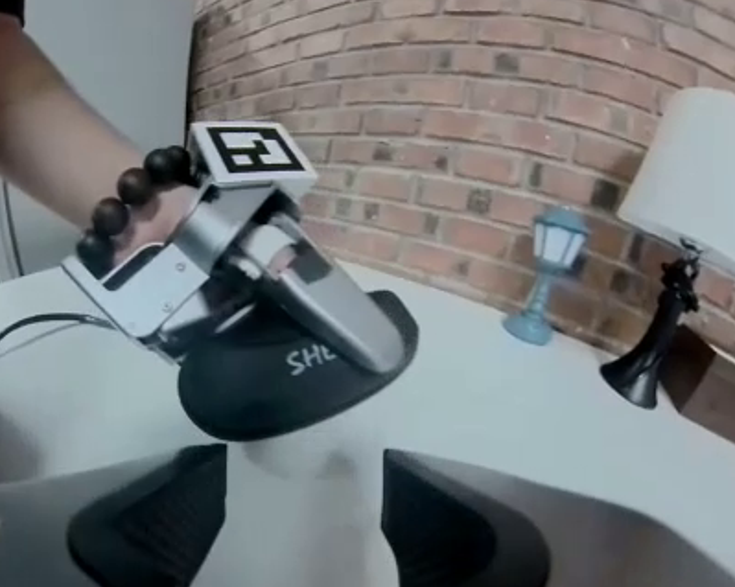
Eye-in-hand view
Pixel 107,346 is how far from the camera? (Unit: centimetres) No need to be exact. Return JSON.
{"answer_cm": 21}
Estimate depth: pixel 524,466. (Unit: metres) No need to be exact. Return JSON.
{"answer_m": 0.18}
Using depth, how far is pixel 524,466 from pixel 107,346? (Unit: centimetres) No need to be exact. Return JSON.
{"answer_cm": 40}
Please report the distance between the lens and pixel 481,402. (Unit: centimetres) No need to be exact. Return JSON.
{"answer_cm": 25}
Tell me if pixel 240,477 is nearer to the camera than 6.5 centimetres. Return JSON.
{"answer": false}
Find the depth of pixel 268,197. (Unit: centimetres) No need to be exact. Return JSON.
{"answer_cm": 14}
